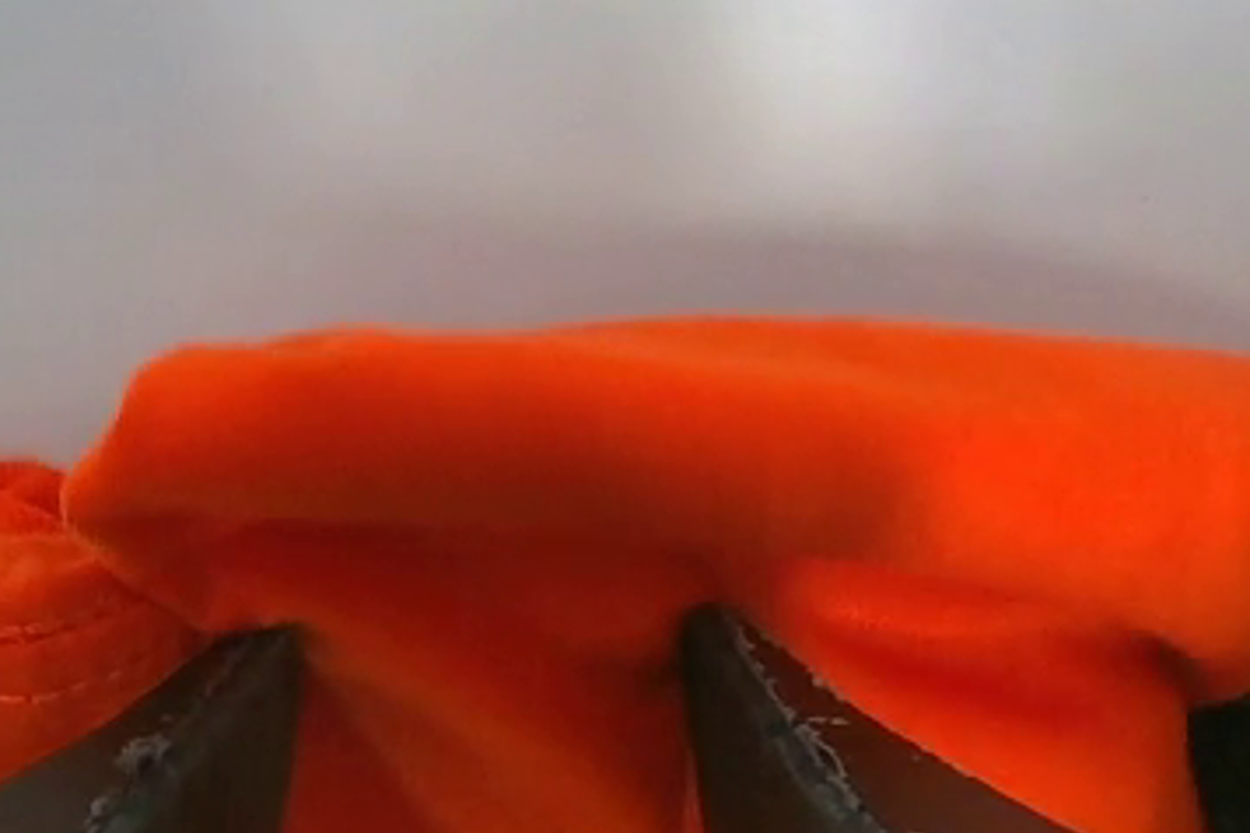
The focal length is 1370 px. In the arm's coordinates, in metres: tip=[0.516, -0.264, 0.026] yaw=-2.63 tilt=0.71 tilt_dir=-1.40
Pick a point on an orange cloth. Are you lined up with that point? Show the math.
Orange cloth: at (1034, 547)
Where the gripper would land if lowered straight down: (481, 635)
Error right in the picture: about 0.051 m
Error up in the picture: about 0.011 m
Picture right, in the arm's axes = (cos(yaw), sin(yaw)) = (cos(-2.63), sin(-2.63)) = (-0.872, -0.490)
Picture up, in the arm's axes = (-sin(yaw), cos(yaw)) = (0.490, -0.872)
Move = error right * picture right + error up * picture up = 0.051 * (-0.872, -0.490) + 0.011 * (0.490, -0.872) = (-0.039, -0.035) m
Goal = tip + move = (0.516, -0.264) + (-0.039, -0.035) = (0.477, -0.299) m
Length of the move = sqrt((-0.039)^2 + (-0.035)^2) = 0.052 m
Lined up (within 0.02 m)? 0.052 >= 0.02, so no
